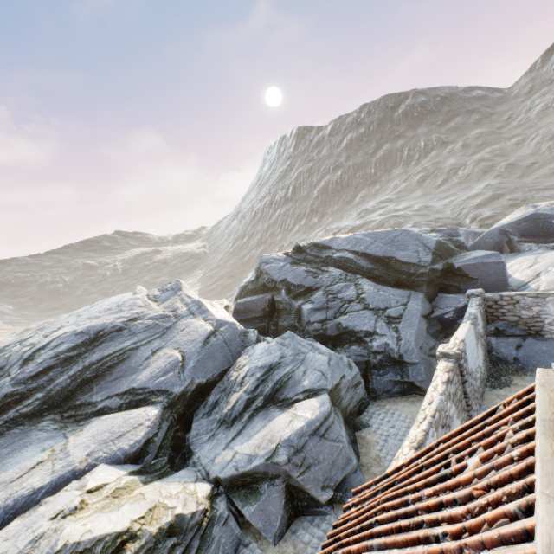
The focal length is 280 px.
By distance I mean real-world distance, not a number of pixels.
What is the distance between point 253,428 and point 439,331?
10762mm

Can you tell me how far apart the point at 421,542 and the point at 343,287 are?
541 inches

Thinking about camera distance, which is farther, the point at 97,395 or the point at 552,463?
the point at 97,395

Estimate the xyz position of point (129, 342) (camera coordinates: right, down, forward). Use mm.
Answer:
(-7568, 3351, 14203)

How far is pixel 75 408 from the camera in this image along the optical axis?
11.9m

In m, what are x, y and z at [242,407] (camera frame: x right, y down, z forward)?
(-1.32, 5.02, 10.67)

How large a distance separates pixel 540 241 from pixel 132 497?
25.0 meters

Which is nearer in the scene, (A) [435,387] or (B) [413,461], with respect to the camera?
(B) [413,461]

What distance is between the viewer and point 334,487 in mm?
8500

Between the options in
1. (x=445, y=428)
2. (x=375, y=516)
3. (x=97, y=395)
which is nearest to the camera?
(x=375, y=516)

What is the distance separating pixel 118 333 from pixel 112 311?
280cm

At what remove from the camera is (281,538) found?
786cm

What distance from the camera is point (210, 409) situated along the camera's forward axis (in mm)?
11570

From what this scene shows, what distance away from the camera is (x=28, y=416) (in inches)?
464

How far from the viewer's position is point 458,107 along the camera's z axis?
75812 millimetres

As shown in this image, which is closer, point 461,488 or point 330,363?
point 461,488

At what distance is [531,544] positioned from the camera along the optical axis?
1.86 m

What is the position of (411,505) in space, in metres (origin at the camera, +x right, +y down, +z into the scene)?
(1.65, 2.81, 3.40)

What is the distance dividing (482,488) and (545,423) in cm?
81

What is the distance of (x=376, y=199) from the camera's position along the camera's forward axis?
6819 cm

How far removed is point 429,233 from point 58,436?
2245 cm

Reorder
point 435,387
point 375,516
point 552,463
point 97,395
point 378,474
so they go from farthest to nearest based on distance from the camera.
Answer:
point 97,395 → point 378,474 → point 435,387 → point 375,516 → point 552,463

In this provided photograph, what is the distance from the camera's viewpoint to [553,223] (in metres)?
17.9
